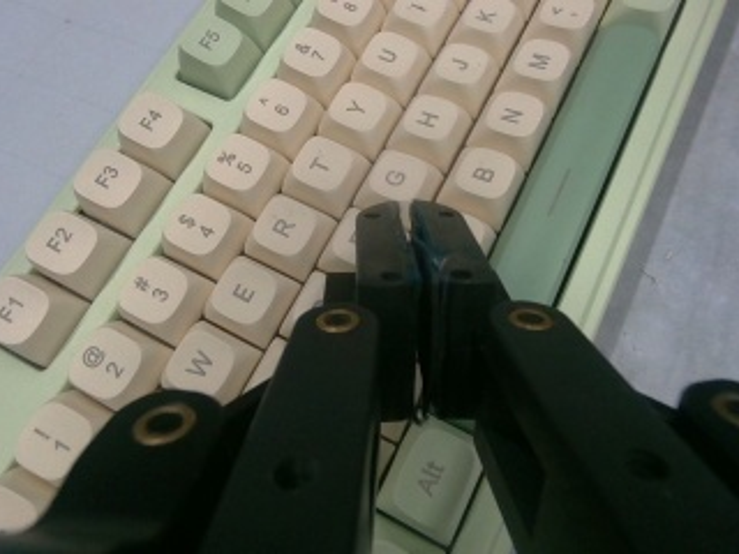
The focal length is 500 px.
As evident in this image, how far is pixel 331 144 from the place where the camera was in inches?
5.05

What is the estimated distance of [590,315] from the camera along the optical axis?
11.6cm

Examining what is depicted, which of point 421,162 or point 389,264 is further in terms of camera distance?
point 421,162

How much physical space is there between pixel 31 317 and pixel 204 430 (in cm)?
8.1

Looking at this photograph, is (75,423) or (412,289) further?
(75,423)

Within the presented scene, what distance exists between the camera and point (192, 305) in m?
0.12

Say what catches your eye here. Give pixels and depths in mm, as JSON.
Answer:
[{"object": "cream keys", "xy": [322, 174], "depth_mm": 126}]

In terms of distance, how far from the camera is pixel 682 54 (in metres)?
0.14

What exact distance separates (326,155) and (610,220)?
0.07m

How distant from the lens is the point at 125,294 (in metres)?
0.12

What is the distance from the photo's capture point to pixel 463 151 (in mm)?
130

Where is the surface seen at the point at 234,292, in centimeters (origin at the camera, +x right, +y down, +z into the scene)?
(-3.2, 0.4, 11.8)

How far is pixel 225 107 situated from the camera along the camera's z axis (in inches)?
5.54

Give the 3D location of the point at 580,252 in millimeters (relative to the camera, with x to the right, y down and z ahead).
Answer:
(52, -6, 121)

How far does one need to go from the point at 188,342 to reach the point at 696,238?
0.454 feet

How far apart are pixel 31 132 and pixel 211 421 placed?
0.18 m

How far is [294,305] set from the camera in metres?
0.12

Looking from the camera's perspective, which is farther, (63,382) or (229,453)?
(63,382)
